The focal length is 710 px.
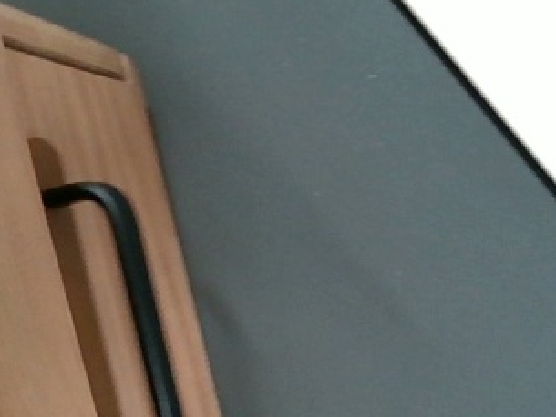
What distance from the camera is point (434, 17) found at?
354 millimetres

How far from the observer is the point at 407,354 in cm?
37.0

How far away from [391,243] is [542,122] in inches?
3.65

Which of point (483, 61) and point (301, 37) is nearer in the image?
point (483, 61)

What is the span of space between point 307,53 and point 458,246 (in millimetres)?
127

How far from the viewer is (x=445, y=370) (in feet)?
1.199

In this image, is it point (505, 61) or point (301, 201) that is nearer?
point (505, 61)

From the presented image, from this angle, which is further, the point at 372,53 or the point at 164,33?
the point at 164,33

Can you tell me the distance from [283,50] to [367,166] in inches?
3.00

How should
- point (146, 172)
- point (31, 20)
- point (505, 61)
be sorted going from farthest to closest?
point (146, 172) > point (505, 61) > point (31, 20)

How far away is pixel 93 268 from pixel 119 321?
2.6cm

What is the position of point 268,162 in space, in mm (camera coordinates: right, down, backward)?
(-5, -24, -382)

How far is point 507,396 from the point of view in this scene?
0.359m

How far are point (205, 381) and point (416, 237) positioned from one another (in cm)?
13.9

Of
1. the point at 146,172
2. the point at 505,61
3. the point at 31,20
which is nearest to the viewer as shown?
the point at 31,20

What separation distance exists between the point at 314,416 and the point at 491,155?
16.6 centimetres

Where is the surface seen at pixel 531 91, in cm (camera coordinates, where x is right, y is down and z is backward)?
(12.1, -5.6, -34.6)

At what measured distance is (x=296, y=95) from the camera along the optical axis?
377 mm

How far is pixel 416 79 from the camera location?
1.188ft

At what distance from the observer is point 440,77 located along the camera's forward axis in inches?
14.16

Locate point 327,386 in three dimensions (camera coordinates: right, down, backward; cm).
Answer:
(2.6, 9.7, -38.1)

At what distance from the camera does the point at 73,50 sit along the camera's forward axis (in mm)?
332

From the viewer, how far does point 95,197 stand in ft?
0.879
